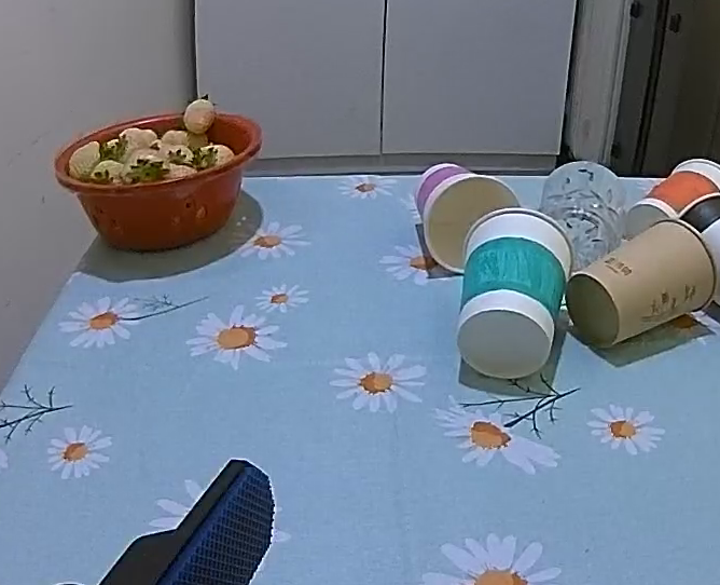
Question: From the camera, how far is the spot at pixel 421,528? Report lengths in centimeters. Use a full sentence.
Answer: The distance from the camera to the spot at pixel 421,528 is 29.5 centimeters.

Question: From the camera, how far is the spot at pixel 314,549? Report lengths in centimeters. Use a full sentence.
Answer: The distance from the camera to the spot at pixel 314,549 is 28.8 centimeters.

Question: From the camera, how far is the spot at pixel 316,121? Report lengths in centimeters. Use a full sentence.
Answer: The distance from the camera to the spot at pixel 316,121 is 177.3 centimeters.

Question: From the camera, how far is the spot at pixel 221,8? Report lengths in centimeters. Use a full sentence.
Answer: The distance from the camera to the spot at pixel 221,8 is 160.9 centimeters.

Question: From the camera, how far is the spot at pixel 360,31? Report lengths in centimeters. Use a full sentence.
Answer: The distance from the camera to the spot at pixel 360,31 is 164.8 centimeters.

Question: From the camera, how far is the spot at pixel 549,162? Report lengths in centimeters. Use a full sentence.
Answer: The distance from the camera to the spot at pixel 549,162 is 182.6 centimeters.

